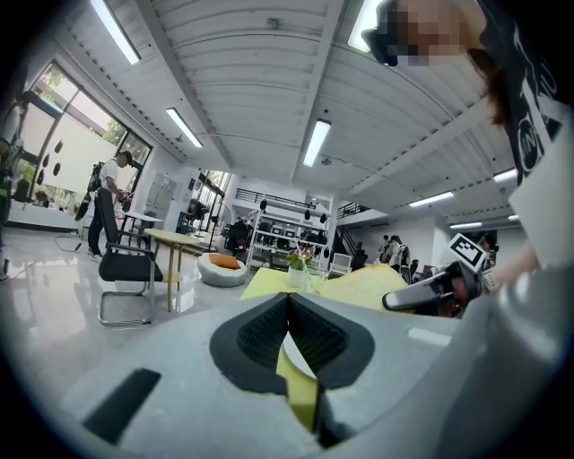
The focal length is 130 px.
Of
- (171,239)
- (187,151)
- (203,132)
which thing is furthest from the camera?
(187,151)

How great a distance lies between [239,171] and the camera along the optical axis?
3978 millimetres

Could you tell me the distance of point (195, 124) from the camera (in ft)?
7.028

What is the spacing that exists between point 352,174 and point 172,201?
17.215ft

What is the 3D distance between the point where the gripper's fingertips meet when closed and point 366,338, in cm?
7.3

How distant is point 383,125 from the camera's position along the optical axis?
1527 mm

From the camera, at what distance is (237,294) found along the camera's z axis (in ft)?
6.424

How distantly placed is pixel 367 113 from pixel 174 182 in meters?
4.906

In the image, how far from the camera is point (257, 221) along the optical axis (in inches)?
127.97

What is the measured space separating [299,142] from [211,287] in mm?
2962

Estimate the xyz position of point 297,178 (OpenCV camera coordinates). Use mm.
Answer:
(311, -1498, 4080)

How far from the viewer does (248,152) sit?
320.3cm

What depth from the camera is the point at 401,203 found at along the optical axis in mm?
3691

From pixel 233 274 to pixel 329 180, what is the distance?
11.506ft

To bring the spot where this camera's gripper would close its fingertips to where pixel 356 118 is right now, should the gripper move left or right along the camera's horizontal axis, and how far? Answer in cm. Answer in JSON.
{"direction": "right", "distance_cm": 104.8}

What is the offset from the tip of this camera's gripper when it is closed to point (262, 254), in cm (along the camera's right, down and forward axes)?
(-62.8, 63.0, 317.2)

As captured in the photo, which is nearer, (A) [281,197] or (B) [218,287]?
(B) [218,287]

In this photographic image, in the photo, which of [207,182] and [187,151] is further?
[207,182]

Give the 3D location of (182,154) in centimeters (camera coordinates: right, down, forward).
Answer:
(-329.0, -226.9, 332.3)

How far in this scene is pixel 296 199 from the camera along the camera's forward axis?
15.734ft

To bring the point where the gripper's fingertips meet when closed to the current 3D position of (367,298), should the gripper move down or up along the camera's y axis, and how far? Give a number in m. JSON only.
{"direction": "down", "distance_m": 0.054}

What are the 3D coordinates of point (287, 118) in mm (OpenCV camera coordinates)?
(2, -1843, 1947)

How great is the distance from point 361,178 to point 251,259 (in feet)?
11.618

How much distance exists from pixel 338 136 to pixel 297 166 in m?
1.501

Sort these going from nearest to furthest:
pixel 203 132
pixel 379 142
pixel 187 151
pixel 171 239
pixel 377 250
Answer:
pixel 171 239
pixel 379 142
pixel 203 132
pixel 187 151
pixel 377 250

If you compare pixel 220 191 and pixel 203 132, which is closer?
pixel 203 132

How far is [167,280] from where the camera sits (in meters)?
1.032
